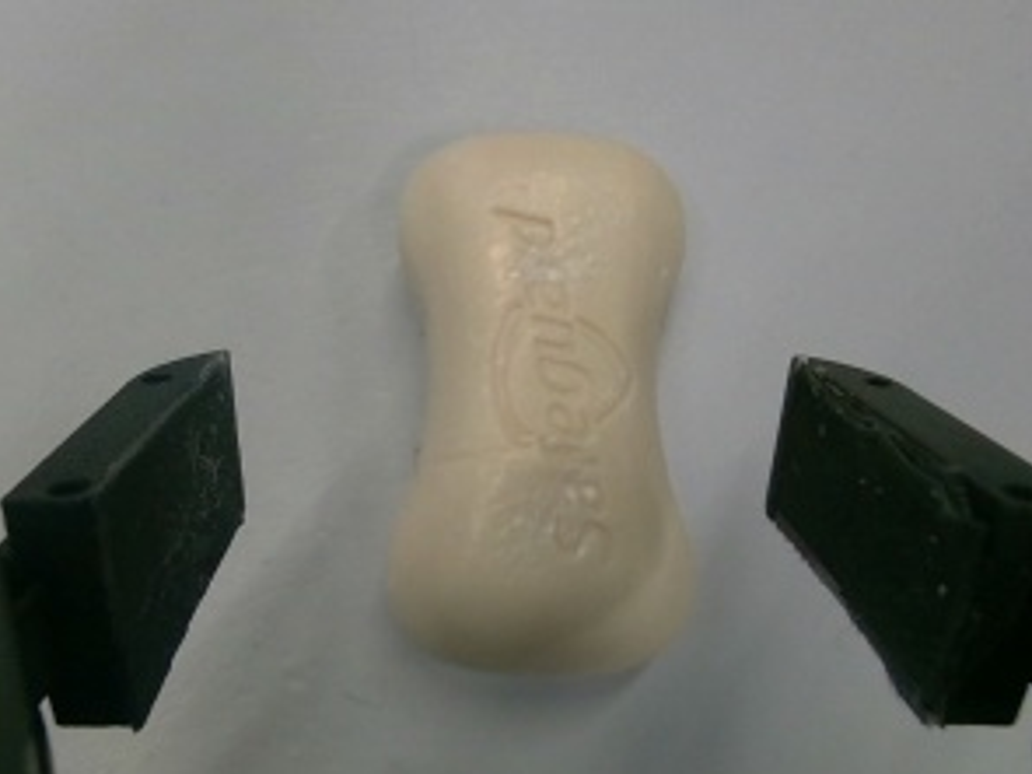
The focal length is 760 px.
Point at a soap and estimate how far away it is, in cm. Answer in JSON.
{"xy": [543, 562], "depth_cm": 11.6}
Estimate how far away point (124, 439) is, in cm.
8.0
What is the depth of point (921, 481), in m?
0.08
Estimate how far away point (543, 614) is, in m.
0.12
